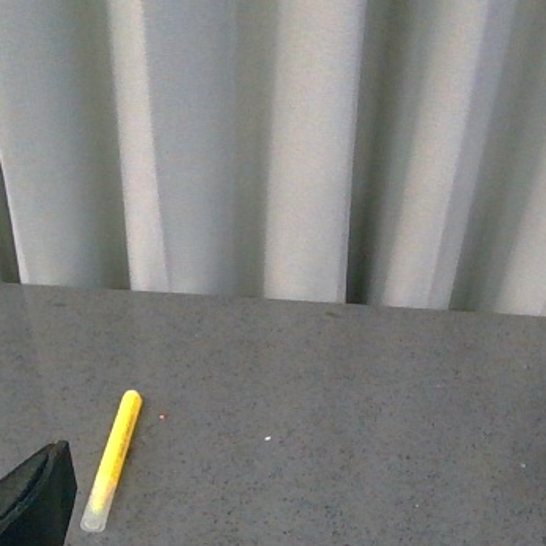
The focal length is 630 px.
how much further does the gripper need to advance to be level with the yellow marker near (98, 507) 218 millimetres
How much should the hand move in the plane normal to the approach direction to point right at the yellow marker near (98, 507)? left: 116 millimetres / down: 229 millimetres
